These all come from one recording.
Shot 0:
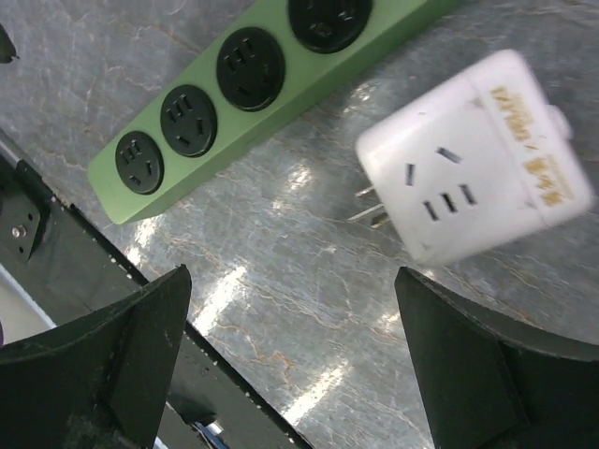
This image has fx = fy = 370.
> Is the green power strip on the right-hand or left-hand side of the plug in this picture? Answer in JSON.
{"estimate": "left"}
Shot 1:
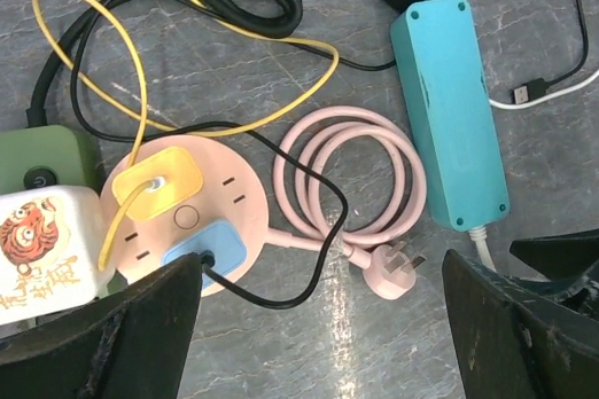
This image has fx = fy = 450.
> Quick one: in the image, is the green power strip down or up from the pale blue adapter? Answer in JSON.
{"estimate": "down"}
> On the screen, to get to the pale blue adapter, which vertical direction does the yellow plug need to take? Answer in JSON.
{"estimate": "up"}
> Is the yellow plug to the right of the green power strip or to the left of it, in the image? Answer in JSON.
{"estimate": "right"}
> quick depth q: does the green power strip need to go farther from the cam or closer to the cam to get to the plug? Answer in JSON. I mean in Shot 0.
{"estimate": "closer"}
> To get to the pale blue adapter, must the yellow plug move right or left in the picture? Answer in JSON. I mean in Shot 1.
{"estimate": "right"}
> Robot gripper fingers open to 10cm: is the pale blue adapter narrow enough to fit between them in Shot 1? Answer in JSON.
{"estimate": true}
